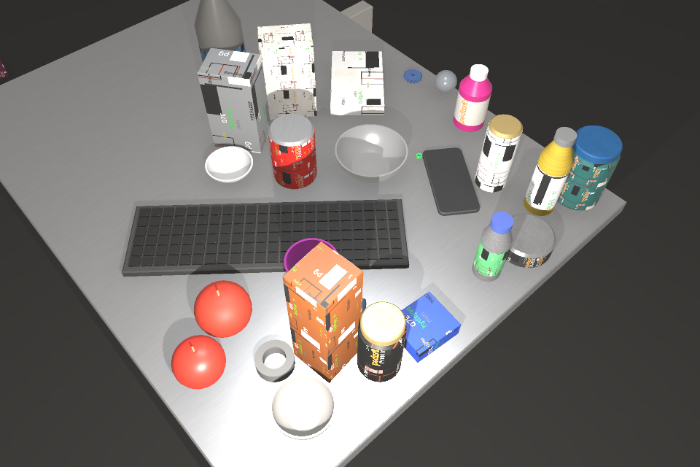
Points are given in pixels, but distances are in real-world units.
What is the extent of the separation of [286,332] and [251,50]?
2.150 feet

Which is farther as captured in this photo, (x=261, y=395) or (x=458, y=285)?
(x=458, y=285)

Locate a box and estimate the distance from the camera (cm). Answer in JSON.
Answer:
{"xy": [288, 68], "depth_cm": 105.0}

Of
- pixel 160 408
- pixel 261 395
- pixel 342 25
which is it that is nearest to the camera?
pixel 261 395

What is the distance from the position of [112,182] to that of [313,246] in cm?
41.5

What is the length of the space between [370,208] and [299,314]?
0.305m

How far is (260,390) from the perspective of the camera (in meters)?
0.823

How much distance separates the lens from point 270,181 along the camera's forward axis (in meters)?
1.047

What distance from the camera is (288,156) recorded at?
96.8 cm

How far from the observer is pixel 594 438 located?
1.679m

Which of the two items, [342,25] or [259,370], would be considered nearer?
[259,370]

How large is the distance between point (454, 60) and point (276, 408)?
2181 mm

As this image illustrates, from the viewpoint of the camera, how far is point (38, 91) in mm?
1182

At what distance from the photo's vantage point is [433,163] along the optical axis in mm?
1063

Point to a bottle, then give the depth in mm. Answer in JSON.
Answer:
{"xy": [472, 100], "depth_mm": 1062}

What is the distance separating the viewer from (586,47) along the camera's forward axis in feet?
8.909

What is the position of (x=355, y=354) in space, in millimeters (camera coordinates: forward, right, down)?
(855, 8, 170)

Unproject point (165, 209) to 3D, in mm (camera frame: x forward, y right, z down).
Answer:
(987, -297, -38)

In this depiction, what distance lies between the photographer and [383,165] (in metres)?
1.065
